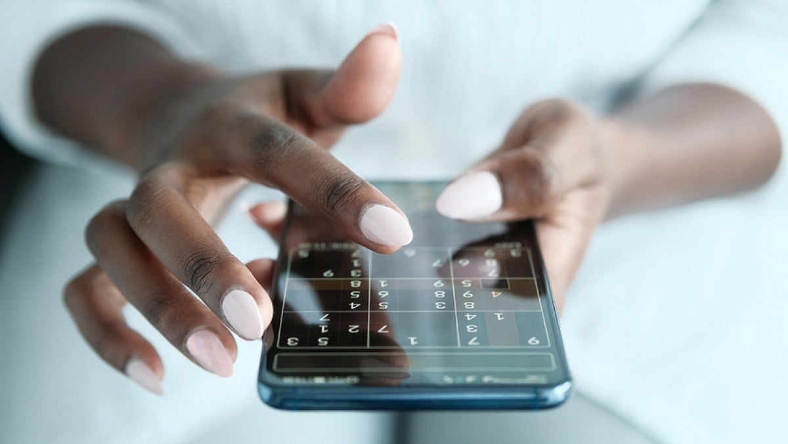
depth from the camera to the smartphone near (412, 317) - 0.285 metres
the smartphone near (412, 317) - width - 0.073 metres
